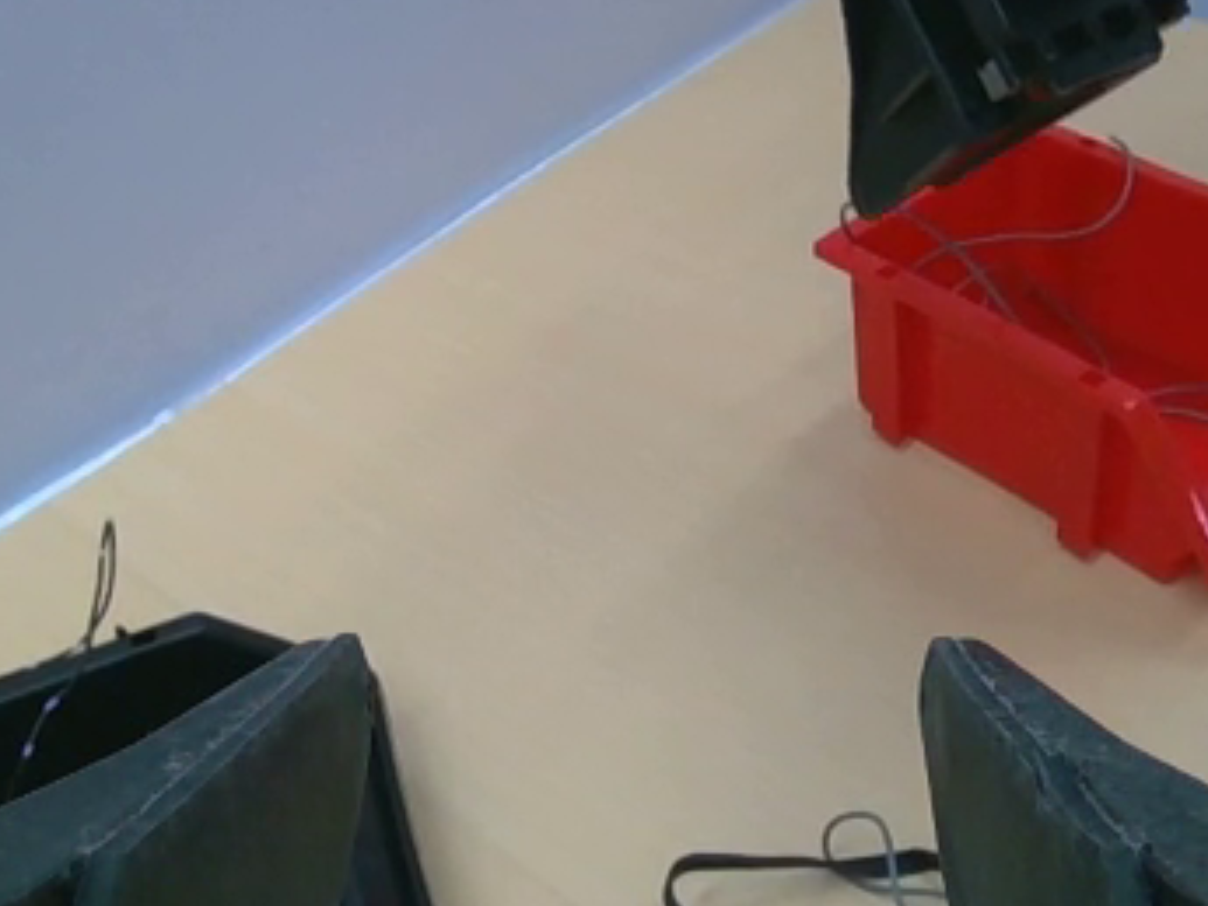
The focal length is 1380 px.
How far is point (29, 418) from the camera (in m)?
0.570
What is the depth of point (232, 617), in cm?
50.8
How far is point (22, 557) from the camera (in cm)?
54.9
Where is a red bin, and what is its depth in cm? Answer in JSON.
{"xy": [1164, 355], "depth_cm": 53.7}
